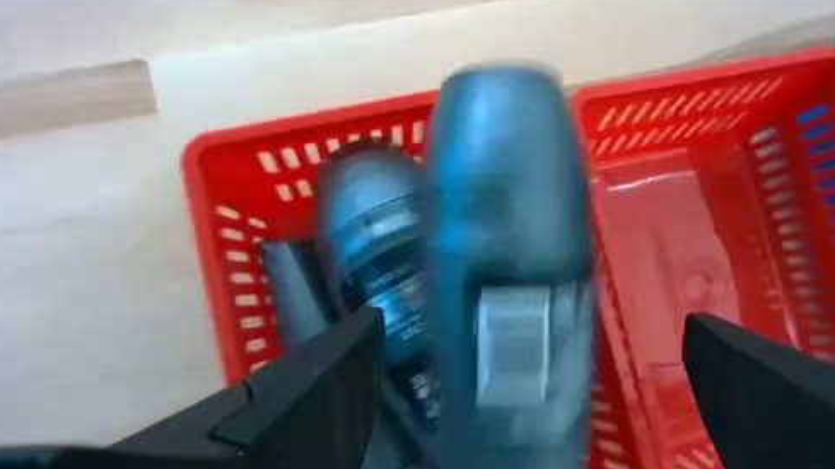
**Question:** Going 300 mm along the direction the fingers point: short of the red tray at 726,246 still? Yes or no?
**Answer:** No.

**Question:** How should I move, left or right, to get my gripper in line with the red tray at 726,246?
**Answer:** Right, judging by the image.

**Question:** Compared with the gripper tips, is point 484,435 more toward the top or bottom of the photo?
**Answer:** Point 484,435 is nearer the bottom of the photo than the gripper tips.

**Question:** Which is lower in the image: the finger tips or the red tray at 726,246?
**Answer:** The finger tips are lower in the image.

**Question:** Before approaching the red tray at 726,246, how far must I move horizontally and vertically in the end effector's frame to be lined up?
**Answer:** Move the gripper 98 mm to the right and 33 mm down.

